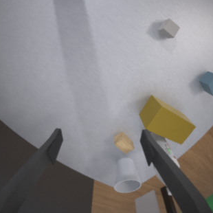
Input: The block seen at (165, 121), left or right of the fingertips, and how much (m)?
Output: Should be 0.124 metres to the right.
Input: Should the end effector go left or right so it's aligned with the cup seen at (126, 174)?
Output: From what I can see, right.
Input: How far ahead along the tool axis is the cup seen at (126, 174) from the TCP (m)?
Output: Approximately 0.083 metres.
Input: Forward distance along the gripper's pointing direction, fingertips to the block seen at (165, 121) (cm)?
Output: About 8.7 centimetres, forward only.
